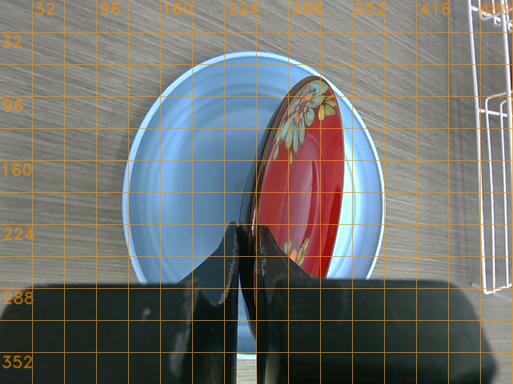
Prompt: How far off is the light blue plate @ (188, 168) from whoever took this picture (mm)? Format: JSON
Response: {"result_mm": 204}

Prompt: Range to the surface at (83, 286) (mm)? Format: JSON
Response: {"result_mm": 35}

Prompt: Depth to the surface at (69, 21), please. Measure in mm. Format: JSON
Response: {"result_mm": 181}

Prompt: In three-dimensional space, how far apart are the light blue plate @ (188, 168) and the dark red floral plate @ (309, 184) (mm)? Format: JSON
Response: {"result_mm": 78}

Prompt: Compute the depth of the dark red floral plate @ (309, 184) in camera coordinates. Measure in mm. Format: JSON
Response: {"result_mm": 197}

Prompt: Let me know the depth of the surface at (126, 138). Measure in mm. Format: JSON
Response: {"result_mm": 192}

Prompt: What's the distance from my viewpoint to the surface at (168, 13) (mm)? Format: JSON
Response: {"result_mm": 207}

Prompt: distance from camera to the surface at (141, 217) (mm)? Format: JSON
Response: {"result_mm": 180}

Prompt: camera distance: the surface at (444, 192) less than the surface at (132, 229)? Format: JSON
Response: {"result": false}

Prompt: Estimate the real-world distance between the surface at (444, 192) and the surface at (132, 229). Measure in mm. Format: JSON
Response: {"result_mm": 313}

